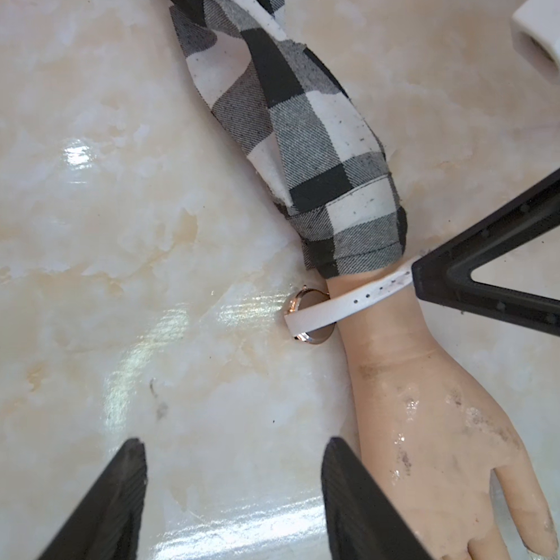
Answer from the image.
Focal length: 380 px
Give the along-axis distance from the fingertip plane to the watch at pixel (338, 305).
3.6 in ahead.

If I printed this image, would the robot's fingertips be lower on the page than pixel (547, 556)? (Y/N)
N.

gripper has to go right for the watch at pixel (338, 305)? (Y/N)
Y

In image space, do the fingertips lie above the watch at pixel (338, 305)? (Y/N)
N.

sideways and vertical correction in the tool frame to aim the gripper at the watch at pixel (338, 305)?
Go 1.9 in to the right and 0.9 in down.

